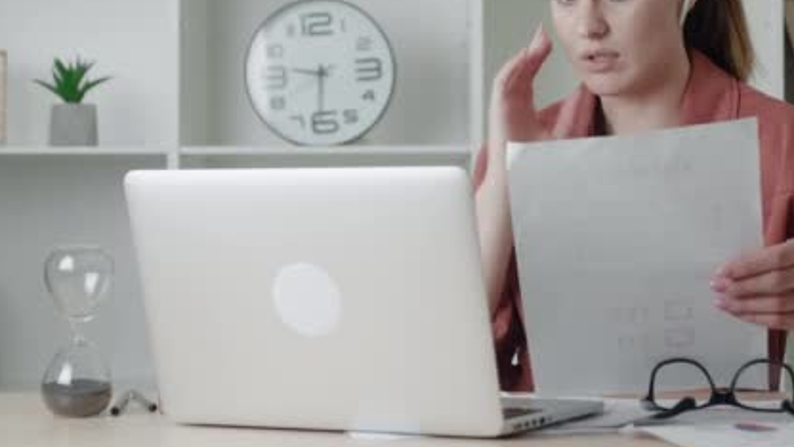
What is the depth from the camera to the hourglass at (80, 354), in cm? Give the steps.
Opposite edges: (77, 246), (77, 418)
Physical size across the view ≈ 17.3 cm
Size in the image = 418 - 246 = 172 px
Focal length ≈ 1370 px
Distance from the camera = focal length · physical size / size in the image = 1370 · 17.3 / 172 = 137.8 cm
